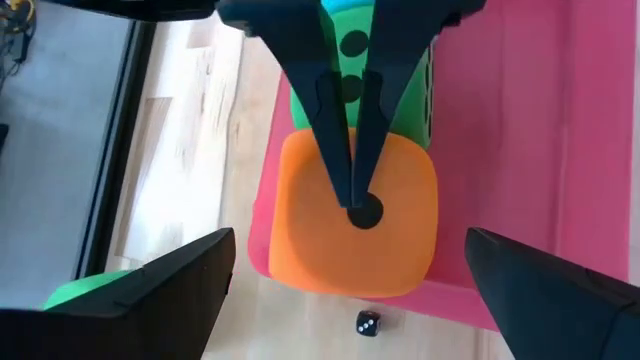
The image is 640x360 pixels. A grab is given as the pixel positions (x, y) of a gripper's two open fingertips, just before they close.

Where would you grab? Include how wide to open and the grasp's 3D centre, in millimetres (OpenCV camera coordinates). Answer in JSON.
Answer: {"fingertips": [[345, 319], [395, 325]], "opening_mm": 36, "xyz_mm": [33, 97, 225]}

